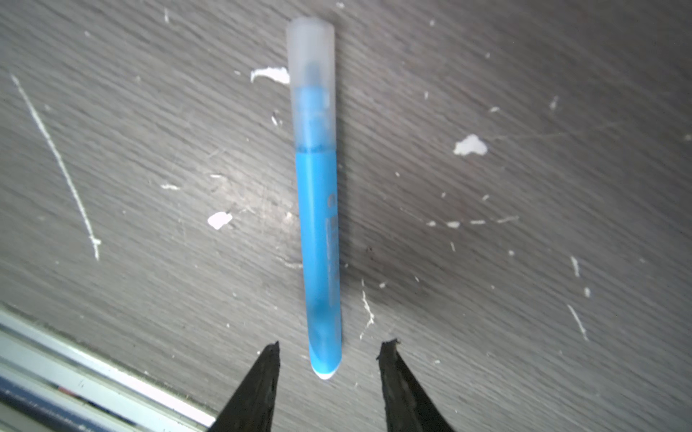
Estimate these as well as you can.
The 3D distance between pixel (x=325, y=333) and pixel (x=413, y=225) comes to 57 millimeters.
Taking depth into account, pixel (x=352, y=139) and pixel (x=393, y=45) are 31 millimeters apart.
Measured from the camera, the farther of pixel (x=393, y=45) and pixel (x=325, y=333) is pixel (x=325, y=333).
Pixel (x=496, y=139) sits 86 millimeters from the camera.
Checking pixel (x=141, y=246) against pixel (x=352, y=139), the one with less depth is pixel (x=352, y=139).
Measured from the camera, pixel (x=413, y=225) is 100 millimeters away.
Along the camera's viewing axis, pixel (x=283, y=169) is 98 millimeters out.
